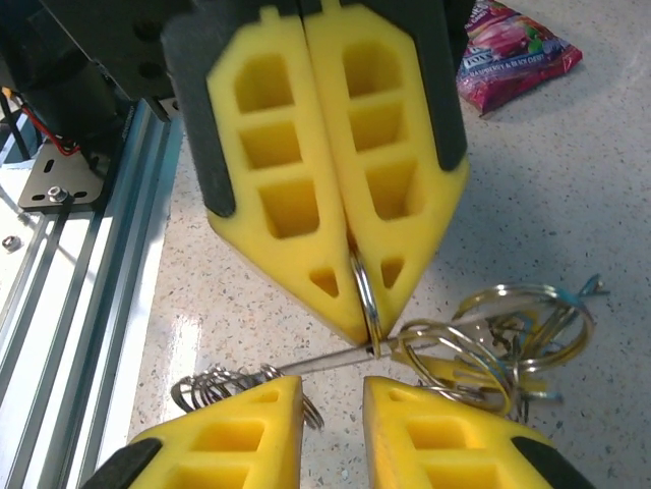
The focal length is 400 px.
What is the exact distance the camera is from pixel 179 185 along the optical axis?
0.336 m

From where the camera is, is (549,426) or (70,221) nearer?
(549,426)

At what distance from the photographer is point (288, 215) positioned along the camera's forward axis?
0.083 metres

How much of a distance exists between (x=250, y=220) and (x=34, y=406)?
10.31 inches

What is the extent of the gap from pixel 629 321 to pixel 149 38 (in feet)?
1.009

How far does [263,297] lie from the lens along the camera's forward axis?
278 mm

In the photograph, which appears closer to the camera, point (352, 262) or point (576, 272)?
point (352, 262)

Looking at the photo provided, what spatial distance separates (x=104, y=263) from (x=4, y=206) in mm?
116

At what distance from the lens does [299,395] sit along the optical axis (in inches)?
3.36

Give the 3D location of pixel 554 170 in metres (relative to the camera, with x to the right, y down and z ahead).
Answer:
(0.189, -0.065, 0.328)

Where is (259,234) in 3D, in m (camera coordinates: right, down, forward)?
(-0.013, -0.003, 0.076)

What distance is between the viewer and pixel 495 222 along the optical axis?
0.304m

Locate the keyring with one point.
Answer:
(363, 293)

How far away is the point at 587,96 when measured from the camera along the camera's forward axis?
1.229 ft

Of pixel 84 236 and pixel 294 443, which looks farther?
pixel 84 236

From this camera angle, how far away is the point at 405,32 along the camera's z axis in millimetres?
76

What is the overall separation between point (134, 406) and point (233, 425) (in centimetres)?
20.9

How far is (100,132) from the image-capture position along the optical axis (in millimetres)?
351
